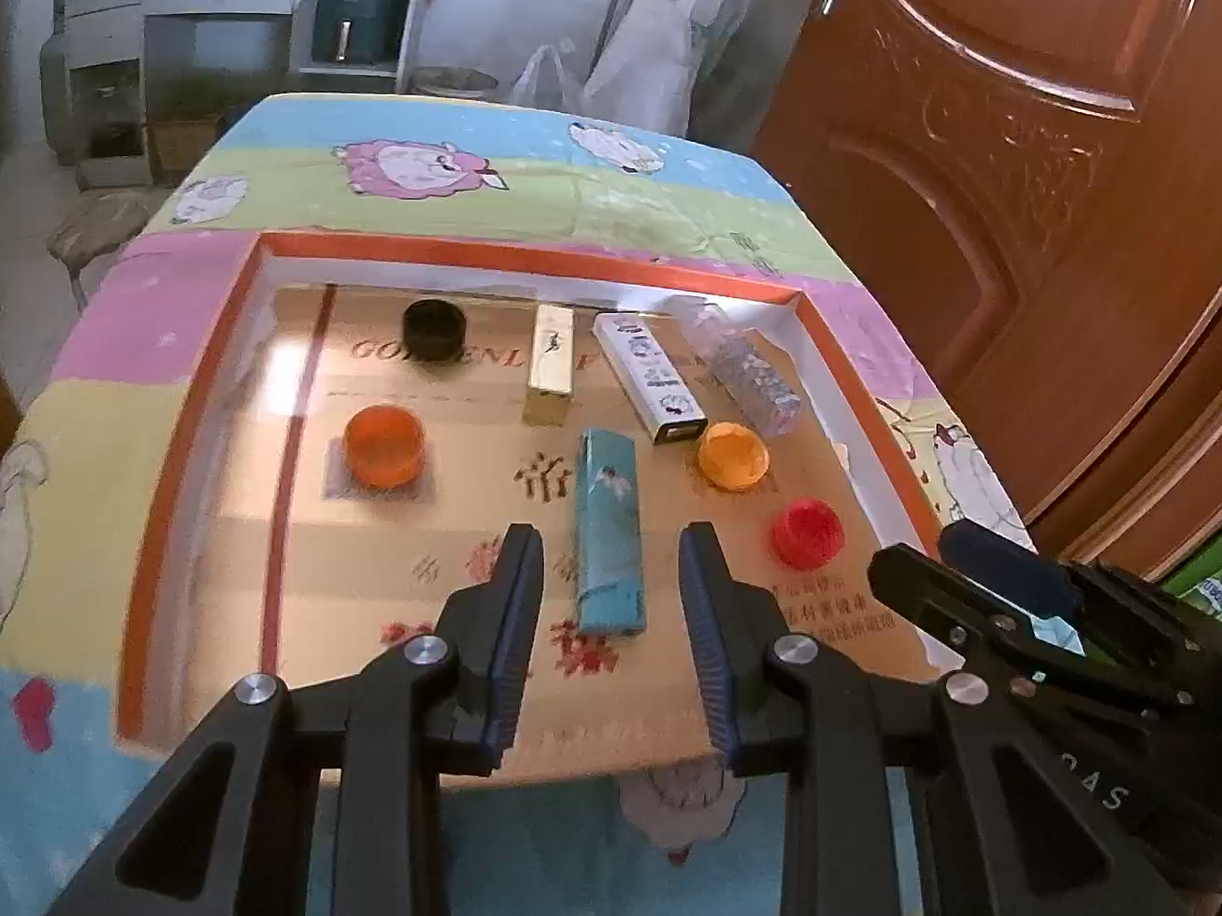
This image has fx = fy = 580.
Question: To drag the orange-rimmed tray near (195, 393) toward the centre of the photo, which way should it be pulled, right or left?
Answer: right

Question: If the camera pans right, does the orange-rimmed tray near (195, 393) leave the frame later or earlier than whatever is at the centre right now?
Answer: earlier

